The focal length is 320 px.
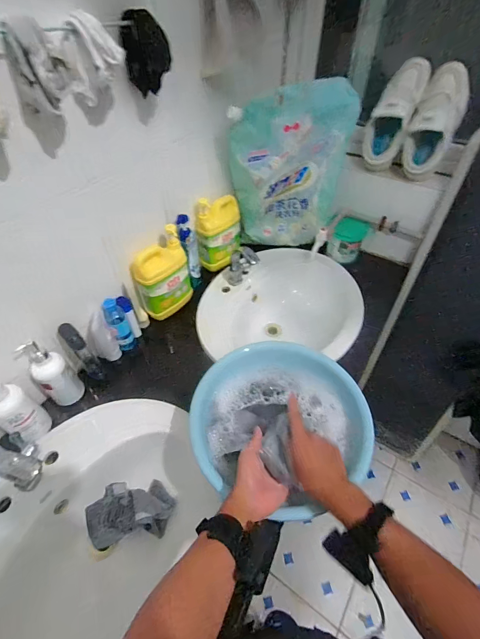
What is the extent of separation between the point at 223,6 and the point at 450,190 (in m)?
0.707

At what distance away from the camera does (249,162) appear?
2.974ft

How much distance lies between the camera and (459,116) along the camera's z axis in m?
0.783

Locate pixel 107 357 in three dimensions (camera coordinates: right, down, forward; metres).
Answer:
(-0.342, 0.099, 0.822)

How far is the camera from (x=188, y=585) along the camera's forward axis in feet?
1.197

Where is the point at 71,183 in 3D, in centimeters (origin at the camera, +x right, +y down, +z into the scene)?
(-32.3, -26.2, 60.6)

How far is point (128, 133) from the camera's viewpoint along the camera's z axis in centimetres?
65.7

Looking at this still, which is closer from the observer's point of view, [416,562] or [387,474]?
[416,562]

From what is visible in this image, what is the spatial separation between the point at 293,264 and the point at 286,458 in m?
0.633

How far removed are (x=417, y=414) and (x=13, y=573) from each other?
1392mm

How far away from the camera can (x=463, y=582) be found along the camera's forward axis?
0.367 metres

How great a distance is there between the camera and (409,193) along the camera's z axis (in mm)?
924

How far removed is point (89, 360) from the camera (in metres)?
0.773

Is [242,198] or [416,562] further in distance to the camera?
[242,198]

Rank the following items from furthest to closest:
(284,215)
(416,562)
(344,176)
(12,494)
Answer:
(284,215), (344,176), (12,494), (416,562)

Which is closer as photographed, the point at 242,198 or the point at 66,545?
the point at 66,545

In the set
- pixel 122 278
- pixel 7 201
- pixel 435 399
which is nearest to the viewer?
pixel 7 201

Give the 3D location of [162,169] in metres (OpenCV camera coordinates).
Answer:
(-0.188, -0.367, 0.771)

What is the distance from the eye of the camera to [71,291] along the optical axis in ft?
2.273

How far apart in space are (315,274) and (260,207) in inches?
11.00

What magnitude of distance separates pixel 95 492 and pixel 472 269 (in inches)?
48.27

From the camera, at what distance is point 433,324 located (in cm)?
122.3

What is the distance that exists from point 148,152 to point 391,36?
0.737 meters
